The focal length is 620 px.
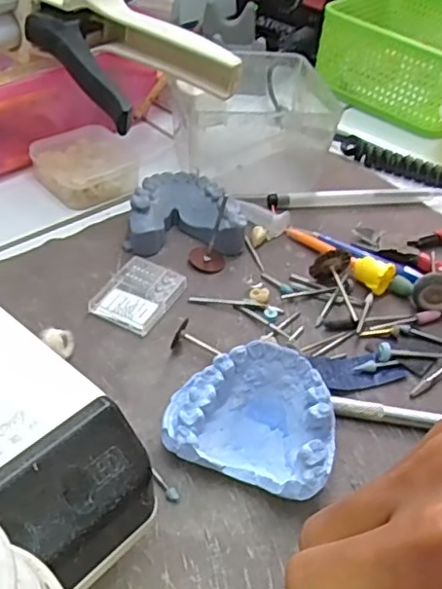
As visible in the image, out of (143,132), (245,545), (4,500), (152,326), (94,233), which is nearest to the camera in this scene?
(4,500)

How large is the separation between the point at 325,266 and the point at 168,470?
151 millimetres

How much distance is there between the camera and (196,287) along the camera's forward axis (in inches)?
13.45

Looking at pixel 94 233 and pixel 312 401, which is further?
pixel 94 233

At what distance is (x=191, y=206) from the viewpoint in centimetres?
37.6

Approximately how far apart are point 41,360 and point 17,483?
4.7 centimetres

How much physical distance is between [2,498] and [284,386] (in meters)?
0.130

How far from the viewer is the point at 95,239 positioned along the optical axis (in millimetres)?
364

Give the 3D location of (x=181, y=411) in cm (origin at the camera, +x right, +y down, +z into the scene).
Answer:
(-1.6, 4.8, 25.2)

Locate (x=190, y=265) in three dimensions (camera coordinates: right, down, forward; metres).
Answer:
(-0.017, -0.016, 0.354)

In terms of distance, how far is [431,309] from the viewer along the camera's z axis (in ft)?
1.115

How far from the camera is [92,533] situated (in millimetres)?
186

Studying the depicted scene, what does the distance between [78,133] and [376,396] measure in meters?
0.263

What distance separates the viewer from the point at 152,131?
47.0 centimetres

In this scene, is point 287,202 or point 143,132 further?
point 143,132

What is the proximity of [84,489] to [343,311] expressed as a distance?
0.190 m

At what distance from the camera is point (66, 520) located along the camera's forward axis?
0.591 feet

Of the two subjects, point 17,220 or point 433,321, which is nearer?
point 433,321

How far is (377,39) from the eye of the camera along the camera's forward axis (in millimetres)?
495

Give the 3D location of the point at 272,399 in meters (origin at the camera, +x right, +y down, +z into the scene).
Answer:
(0.022, 0.046, 0.267)

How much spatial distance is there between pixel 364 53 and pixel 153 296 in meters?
0.303

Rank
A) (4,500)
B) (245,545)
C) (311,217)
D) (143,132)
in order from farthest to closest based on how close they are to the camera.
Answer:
1. (143,132)
2. (311,217)
3. (245,545)
4. (4,500)

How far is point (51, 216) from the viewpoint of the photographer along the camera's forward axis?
15.08 inches
